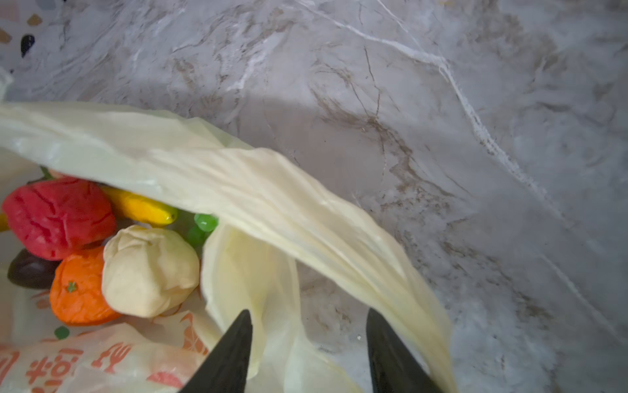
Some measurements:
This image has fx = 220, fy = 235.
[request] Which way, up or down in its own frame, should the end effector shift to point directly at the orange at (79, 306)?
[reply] down
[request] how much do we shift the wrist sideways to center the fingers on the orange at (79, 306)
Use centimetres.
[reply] left 20.1cm
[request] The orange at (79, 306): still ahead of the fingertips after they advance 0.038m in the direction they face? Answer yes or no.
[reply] yes
